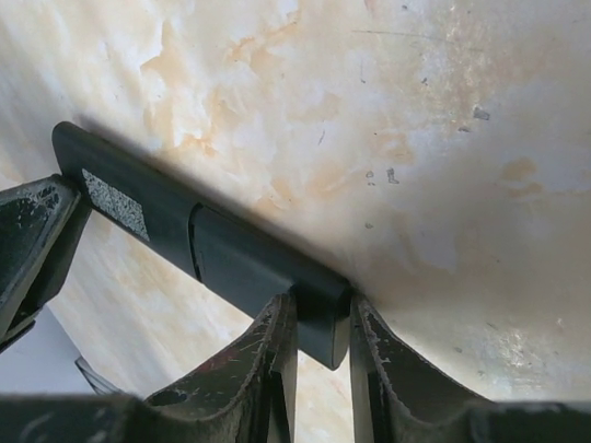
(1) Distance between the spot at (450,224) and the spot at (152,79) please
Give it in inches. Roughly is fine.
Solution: 4 inches
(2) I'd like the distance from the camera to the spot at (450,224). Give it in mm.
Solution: 108 millimeters
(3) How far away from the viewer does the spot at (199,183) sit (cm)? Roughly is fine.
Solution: 18 centimeters
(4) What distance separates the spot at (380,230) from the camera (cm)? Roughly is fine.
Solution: 13 centimeters
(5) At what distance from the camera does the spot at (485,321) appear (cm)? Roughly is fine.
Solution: 12 centimeters
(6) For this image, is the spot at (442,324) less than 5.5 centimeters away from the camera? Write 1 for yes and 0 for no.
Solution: 0
